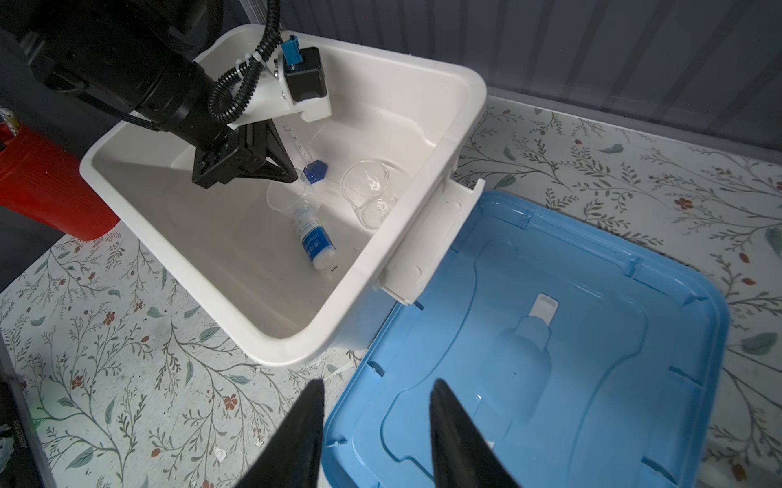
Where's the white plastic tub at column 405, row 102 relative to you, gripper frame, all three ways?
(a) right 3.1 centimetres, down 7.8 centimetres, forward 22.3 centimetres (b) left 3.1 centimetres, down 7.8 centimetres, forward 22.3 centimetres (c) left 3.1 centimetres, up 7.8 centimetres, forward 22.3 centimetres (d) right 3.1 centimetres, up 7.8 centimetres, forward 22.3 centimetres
(d) right 3.1 centimetres, up 7.8 centimetres, forward 22.3 centimetres
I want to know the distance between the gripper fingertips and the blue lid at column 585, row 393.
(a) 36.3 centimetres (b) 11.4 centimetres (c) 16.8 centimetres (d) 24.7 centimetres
(d) 24.7 centimetres
